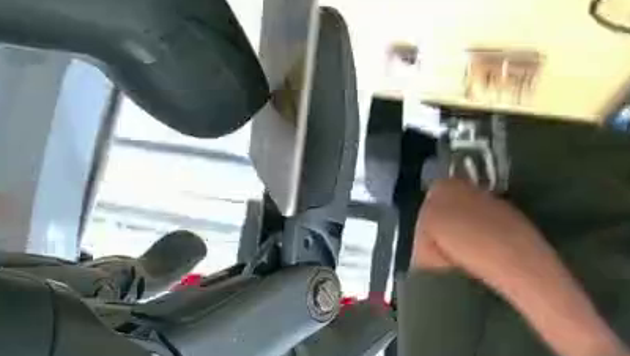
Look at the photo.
1. Determine the distance from point <463, 300> to point <240, 186>. Answer in centimetres.
281.3
2. Depth of point <511, 81> from the viewer? Answer in centimetres.
59.3
3. i need the depth for point <424, 263>
Answer in centimetres.
89.0
4. Of point <512, 163> and point <240, 186>, which lies nearer to the camera?
point <512, 163>
5. How far apart, point to point, are point <512, 163> and point <511, 81>? Answer in centimetres.
37.7
